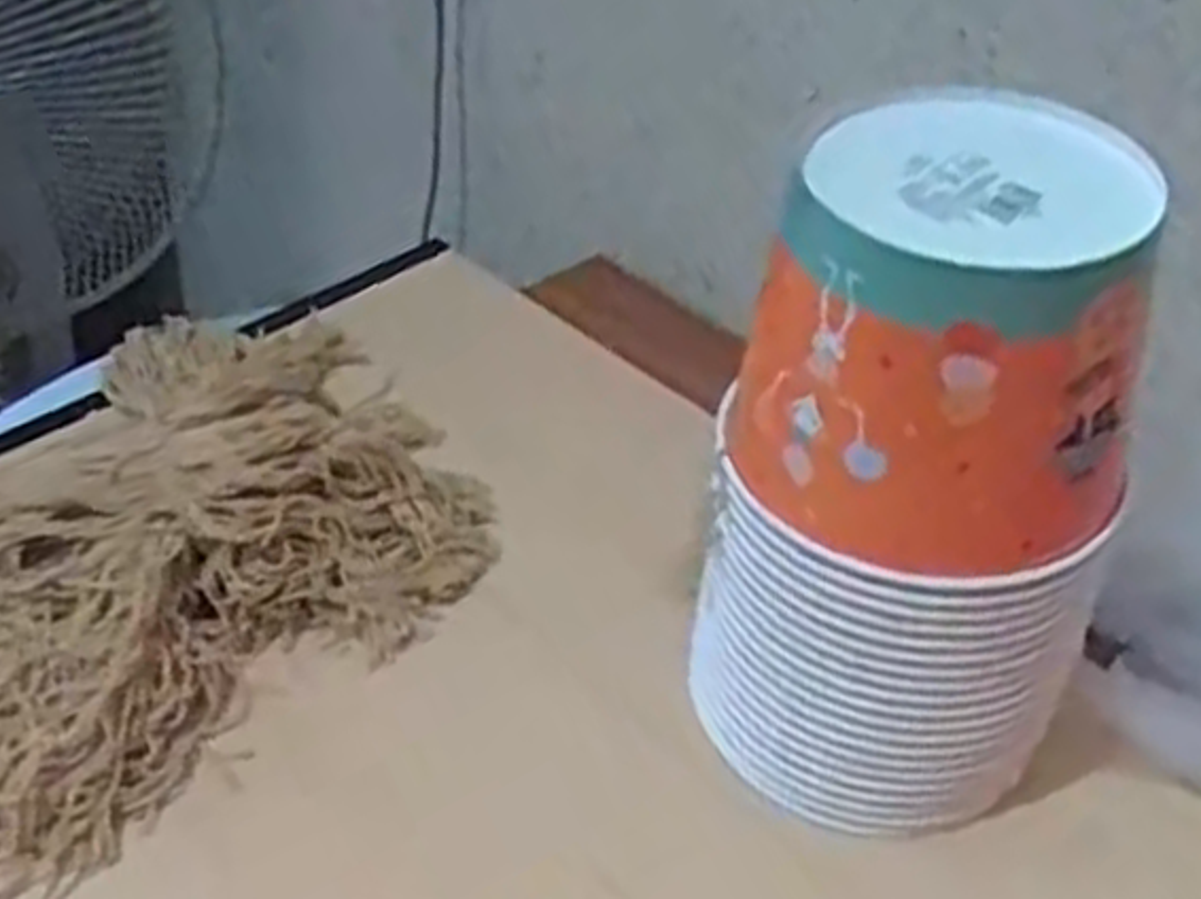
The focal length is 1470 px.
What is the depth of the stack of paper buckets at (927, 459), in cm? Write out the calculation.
Edge pixels: (973, 88), (870, 836)
Actual span ≈ 32.1 cm
Span in the image = √((973 - 870)² + (836 - 88)²) = 755 px
Depth = focal length · actual span / span in the image = 1470 · 32.1 / 755 = 62.5 cm
